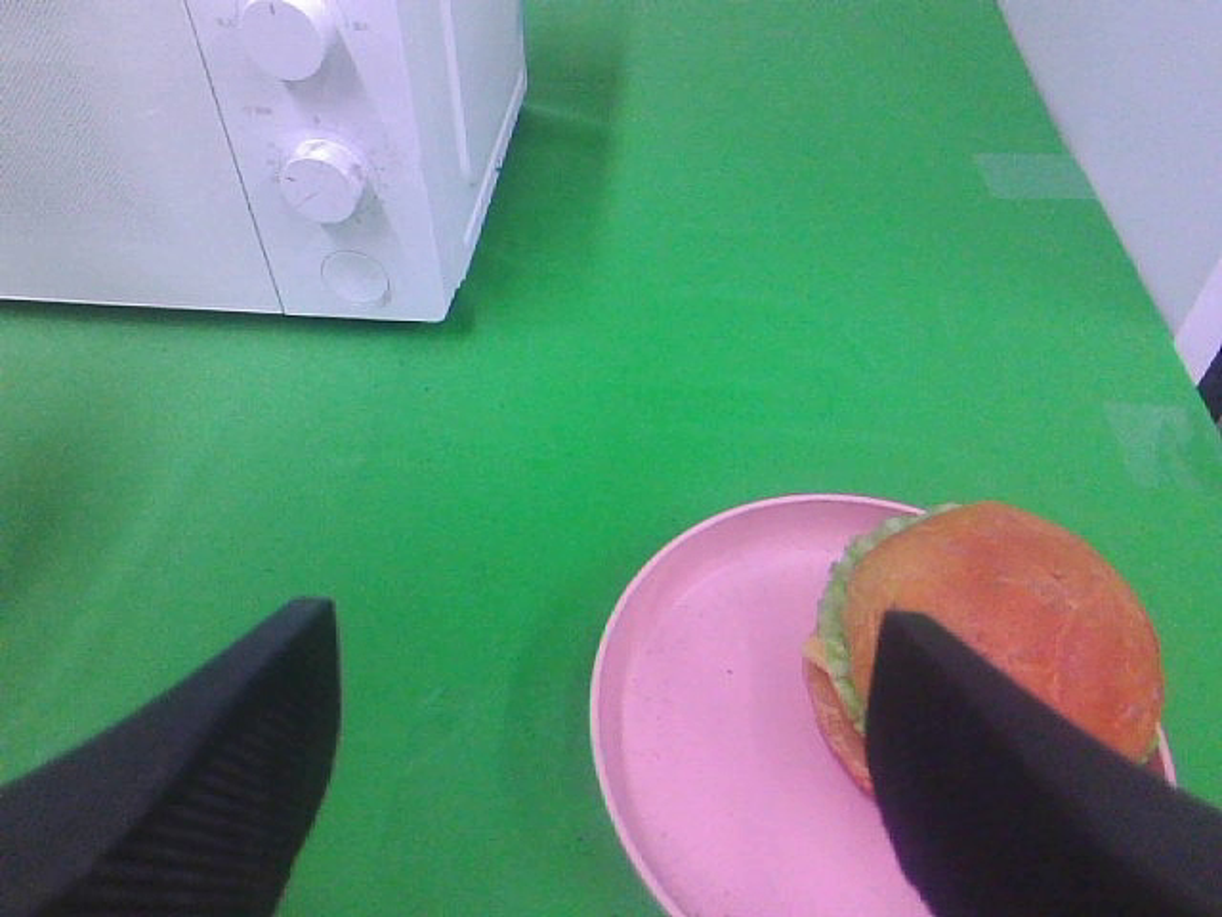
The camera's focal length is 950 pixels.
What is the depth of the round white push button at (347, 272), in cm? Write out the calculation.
Physical span ≈ 3.5 cm
Opposite edges: (324, 261), (387, 293)
Apparent span = √((387 − 324)² + (293 − 261)²) = 71 px
Distance from the camera = focal length × physical span ÷ apparent span = 950 × 3.5 ÷ 71 = 46.8 cm
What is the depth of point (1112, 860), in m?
0.077
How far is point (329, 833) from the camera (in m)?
0.347
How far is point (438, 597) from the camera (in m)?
0.416
